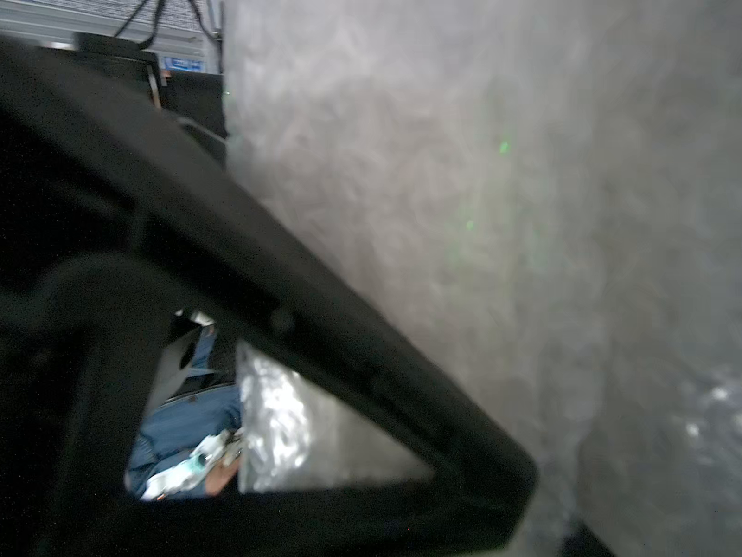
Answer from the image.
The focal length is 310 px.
[INFO] left/right shift for the wrap at [562, 526]: right: 3.4 cm
